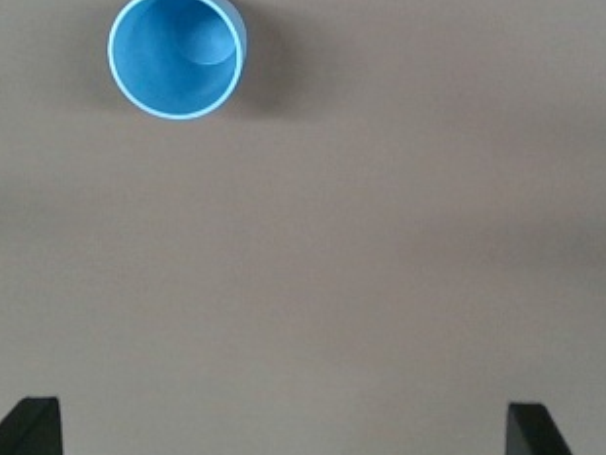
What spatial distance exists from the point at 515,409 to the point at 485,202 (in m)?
0.45

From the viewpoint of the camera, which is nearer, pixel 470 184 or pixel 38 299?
pixel 470 184

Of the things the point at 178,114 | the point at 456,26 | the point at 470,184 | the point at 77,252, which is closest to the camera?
the point at 178,114

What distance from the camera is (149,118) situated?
56.6 cm

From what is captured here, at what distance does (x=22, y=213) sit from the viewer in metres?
0.60

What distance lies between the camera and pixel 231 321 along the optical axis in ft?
2.05

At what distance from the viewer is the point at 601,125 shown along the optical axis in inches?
21.65

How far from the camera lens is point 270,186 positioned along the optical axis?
1.907 ft

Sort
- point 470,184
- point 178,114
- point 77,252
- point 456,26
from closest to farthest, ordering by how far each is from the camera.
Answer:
1. point 178,114
2. point 456,26
3. point 470,184
4. point 77,252

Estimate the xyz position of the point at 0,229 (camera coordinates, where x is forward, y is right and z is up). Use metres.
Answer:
(0.606, -0.235, 0.000)

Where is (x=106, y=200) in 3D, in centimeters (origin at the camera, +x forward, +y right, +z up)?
(59.2, -15.1, 2.2)

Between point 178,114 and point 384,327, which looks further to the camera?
point 384,327

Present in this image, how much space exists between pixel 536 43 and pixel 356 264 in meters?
0.22

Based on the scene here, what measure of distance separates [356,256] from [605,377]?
23.3 cm

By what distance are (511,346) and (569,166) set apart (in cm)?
15.7

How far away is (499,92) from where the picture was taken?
0.54 metres

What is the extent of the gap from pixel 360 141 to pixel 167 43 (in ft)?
0.52

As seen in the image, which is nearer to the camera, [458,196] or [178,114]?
[178,114]

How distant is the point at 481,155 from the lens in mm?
563

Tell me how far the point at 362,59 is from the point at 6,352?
14.89 inches

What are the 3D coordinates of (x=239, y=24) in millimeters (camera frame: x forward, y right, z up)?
(489, -42, 134)

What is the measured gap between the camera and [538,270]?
59.6cm

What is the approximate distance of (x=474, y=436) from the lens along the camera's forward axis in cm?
65.6
